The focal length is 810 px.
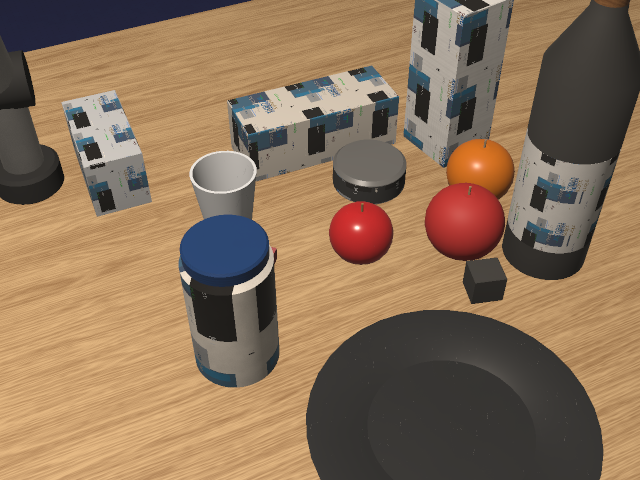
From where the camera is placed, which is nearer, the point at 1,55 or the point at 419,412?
the point at 419,412

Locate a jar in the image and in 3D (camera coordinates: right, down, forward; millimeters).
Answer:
[230,299], at (-73, 48, 657)

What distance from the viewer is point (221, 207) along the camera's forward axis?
33.01 inches

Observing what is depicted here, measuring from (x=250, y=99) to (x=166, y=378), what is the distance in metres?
0.362

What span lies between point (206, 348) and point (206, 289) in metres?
0.079

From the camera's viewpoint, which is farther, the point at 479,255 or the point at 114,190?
the point at 114,190

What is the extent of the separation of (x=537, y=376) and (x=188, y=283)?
1.085 feet

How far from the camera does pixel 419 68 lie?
0.933 metres

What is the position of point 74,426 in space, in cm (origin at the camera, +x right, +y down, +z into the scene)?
(-21.9, 16.6, 72.0)

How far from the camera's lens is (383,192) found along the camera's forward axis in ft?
2.995

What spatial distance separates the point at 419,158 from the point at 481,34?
0.179 m

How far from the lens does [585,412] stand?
713 millimetres

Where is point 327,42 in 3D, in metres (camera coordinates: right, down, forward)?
(0.011, -0.289, 1.181)

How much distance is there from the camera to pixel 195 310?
0.680 metres

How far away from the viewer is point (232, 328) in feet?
2.239

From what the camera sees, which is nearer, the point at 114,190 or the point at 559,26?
the point at 114,190

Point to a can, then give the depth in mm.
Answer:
(369, 171), 916 mm

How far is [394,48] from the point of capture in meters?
1.169

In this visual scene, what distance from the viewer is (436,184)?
95.3 cm
